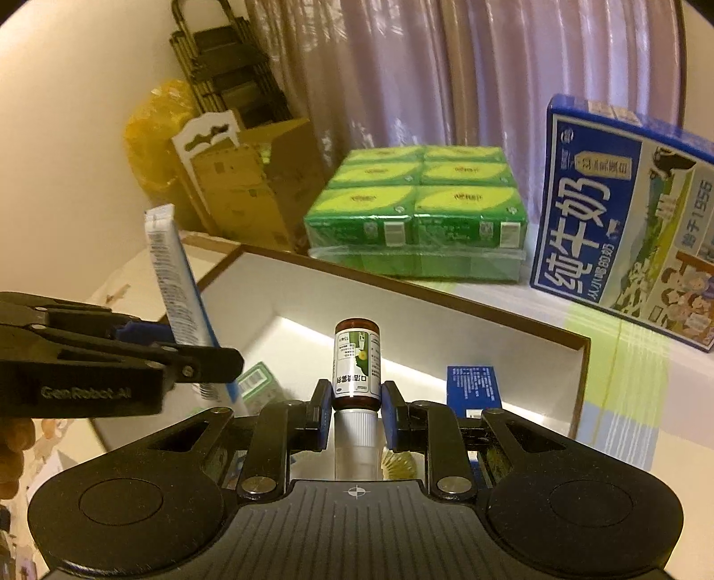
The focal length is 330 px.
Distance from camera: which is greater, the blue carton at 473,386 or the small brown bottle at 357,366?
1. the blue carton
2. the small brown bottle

1.

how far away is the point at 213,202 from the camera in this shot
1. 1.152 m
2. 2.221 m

1.

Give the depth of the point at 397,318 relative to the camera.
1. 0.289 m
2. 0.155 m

1.

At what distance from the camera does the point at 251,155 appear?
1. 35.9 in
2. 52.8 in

1.

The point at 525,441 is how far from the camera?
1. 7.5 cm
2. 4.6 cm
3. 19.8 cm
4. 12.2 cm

1.

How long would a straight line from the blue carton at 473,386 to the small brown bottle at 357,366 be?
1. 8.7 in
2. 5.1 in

2.

